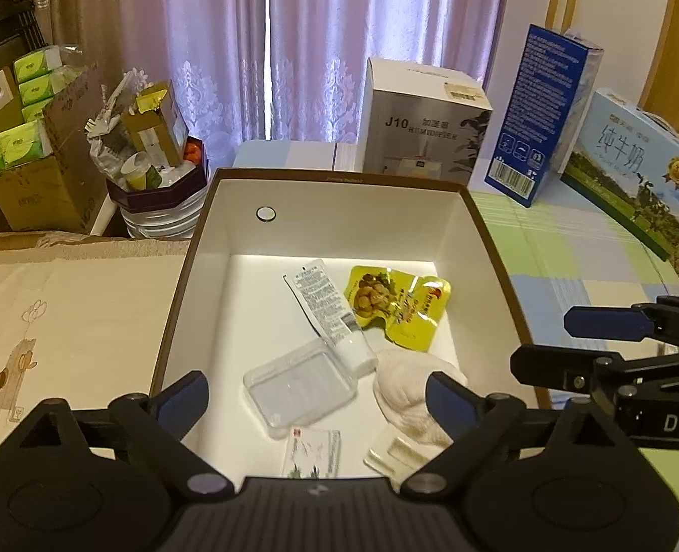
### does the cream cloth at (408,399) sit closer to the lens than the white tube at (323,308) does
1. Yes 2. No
1

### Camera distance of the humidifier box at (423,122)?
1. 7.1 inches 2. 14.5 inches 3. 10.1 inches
2

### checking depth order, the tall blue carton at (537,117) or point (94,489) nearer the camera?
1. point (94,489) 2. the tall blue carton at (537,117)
1

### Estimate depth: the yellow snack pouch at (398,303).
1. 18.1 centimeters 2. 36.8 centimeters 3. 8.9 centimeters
2

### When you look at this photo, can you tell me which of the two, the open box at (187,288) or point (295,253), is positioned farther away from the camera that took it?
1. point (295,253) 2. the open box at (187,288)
1

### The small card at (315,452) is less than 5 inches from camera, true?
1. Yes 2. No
2

